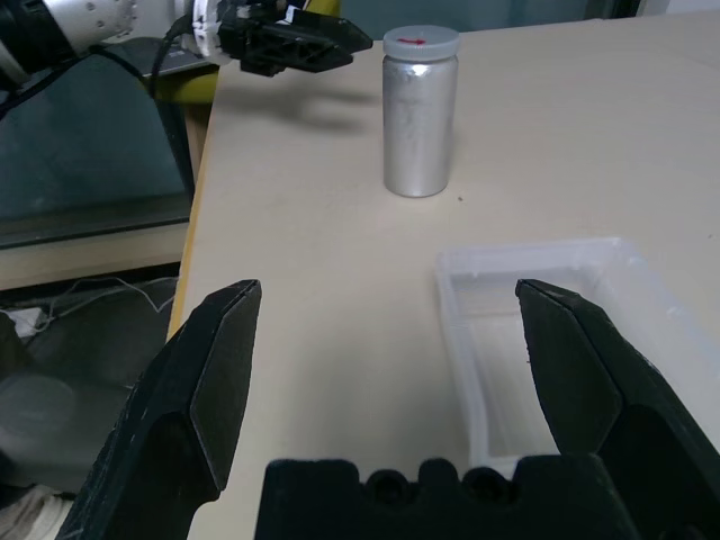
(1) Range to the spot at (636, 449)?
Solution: The depth is 7.6 cm.
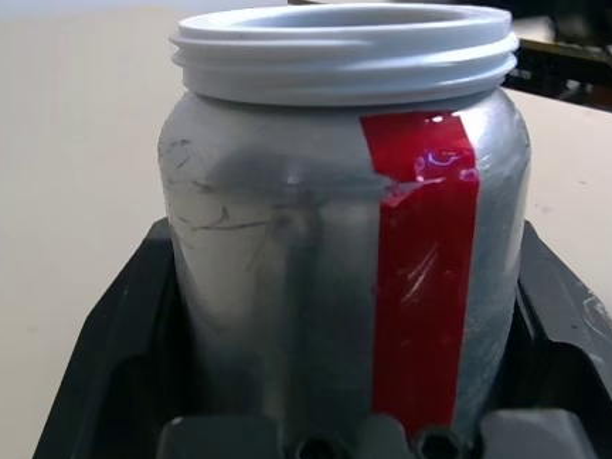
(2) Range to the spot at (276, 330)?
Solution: The depth is 7.8 cm.
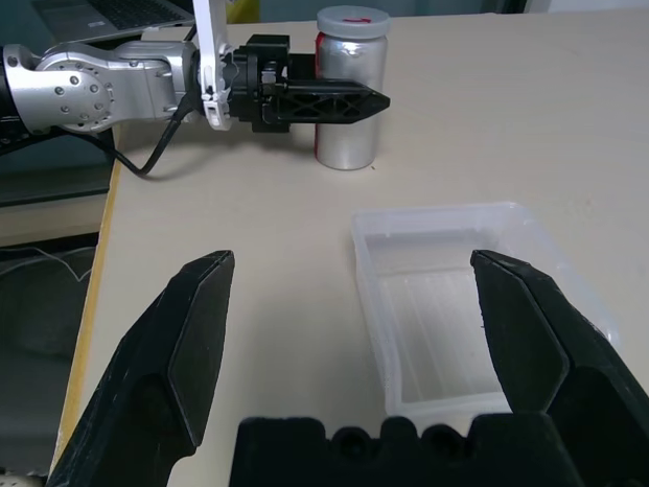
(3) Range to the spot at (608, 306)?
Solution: The depth is 22.5 cm.
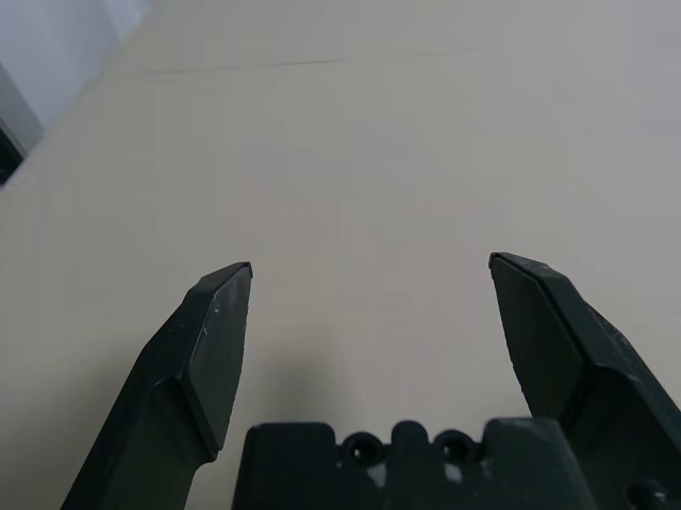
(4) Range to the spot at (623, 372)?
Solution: The depth is 7.2 cm.
